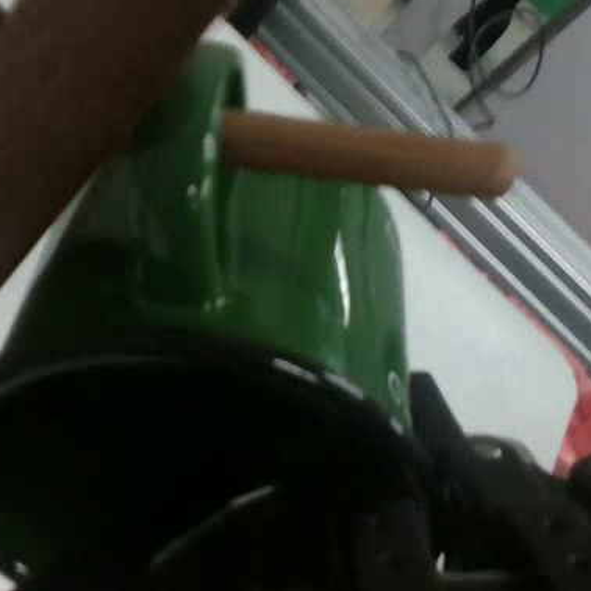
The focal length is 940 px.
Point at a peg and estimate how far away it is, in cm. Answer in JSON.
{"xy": [366, 157], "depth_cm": 13.6}
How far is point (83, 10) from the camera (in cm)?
12.3
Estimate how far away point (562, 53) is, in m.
0.981
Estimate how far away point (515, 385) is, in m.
0.642
